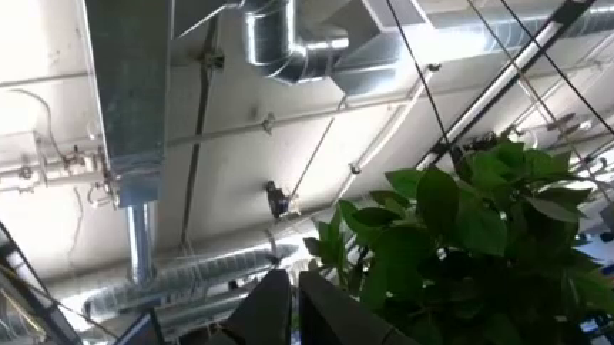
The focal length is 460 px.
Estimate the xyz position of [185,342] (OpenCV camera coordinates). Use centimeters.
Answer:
(-117.2, 164.7, 426.7)

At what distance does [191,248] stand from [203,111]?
5.258ft

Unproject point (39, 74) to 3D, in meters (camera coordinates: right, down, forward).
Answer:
(-1.294, -0.475, 2.133)

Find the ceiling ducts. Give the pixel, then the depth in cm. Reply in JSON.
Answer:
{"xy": [267, 37], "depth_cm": 196.0}

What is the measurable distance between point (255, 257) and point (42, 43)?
2593 millimetres

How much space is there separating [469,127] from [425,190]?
360.6cm

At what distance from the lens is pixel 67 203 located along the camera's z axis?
2863 mm

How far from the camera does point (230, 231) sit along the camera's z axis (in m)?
4.02

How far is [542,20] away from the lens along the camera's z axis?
112.78 inches

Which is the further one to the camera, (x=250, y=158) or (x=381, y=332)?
(x=250, y=158)

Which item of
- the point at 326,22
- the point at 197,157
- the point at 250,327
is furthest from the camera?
the point at 197,157

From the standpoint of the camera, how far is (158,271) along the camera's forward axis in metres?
3.72

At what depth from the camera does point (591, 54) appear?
3.74 meters

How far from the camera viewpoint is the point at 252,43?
6.507ft

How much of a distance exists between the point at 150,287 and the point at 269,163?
1.51m

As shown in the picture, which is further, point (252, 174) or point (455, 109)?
point (455, 109)

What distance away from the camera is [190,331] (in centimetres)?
433.3

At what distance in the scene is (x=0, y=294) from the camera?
3.29 m
